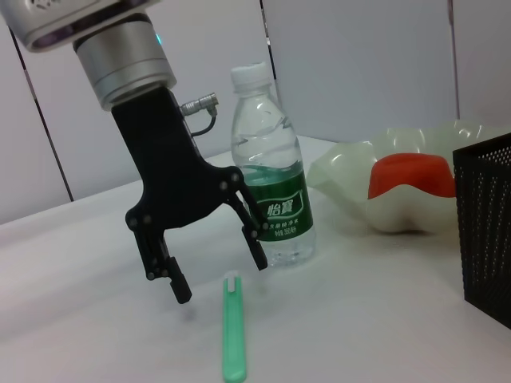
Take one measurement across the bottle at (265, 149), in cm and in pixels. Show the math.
True size: about 17.9 cm
Opposite edges: (238, 67), (303, 262)
Size in pixels = sqrt((303 - 238)^2 + (262 - 67)^2) = 206 px
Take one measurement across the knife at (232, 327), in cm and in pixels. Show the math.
True size: about 1.6 cm
Opposite edges: (222, 327), (243, 327)
Size in pixels = 243 - 222 = 21 px
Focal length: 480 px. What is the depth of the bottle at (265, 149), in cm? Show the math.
Depth = focal length * true size / size in pixels = 480 * 17.9 / 206 = 41.7 cm
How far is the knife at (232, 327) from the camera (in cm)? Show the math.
Depth = focal length * true size / size in pixels = 480 * 1.6 / 21 = 36.6 cm
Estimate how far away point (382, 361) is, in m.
0.301
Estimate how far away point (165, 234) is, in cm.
56.9
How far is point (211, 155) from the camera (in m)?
0.883
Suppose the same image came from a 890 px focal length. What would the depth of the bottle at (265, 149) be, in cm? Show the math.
Depth = focal length * true size / size in pixels = 890 * 17.9 / 206 = 77.3 cm
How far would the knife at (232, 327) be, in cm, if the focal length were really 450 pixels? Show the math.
Depth = focal length * true size / size in pixels = 450 * 1.6 / 21 = 34.3 cm
